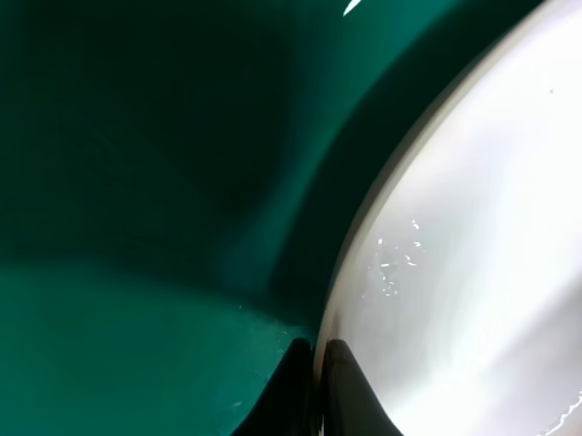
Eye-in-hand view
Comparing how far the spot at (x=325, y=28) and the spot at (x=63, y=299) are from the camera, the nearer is the spot at (x=325, y=28).
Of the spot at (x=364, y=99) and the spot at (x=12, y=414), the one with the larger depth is the spot at (x=12, y=414).
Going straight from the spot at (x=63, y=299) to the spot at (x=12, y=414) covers 1.7 inches.
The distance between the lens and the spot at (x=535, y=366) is 4.7 inches.
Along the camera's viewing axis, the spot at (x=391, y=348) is 4.2 inches out.
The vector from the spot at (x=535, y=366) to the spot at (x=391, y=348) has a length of 2.1 inches.
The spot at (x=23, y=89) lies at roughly 3.1 inches from the camera.
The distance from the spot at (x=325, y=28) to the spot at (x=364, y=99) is 0.7 inches.
